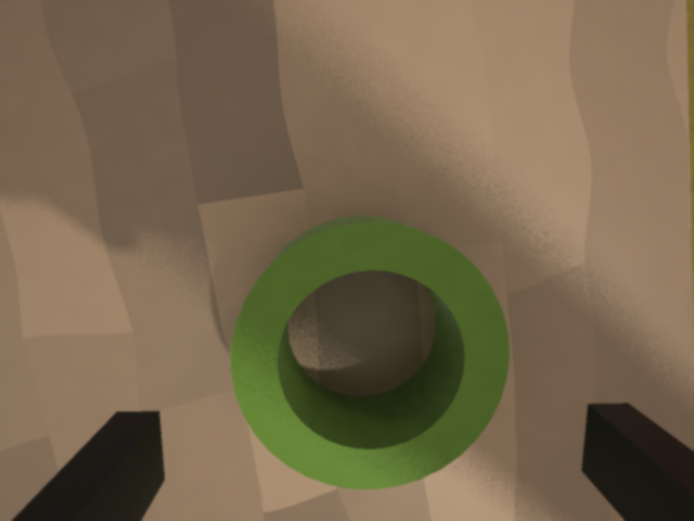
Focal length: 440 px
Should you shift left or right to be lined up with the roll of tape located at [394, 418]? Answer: right
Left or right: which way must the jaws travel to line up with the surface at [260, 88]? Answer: left
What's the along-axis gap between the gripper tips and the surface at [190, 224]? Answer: 11.3 centimeters
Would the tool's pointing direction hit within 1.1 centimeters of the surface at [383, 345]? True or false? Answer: false
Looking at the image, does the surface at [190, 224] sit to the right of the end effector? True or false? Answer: false
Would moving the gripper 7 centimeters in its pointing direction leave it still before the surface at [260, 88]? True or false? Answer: true
